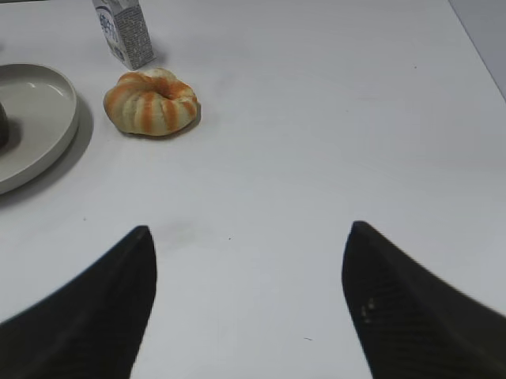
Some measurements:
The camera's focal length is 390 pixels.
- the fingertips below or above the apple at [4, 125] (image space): below
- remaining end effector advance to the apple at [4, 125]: 32.9 cm
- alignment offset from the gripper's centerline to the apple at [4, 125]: left 27.0 cm, then down 5.8 cm
